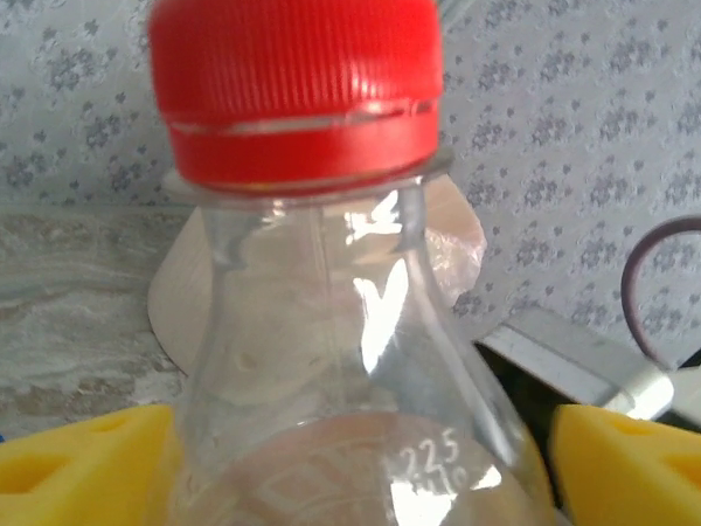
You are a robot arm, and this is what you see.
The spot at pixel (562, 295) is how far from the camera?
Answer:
639mm
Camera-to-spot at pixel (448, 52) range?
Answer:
691mm
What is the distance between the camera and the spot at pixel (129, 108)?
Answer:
504mm
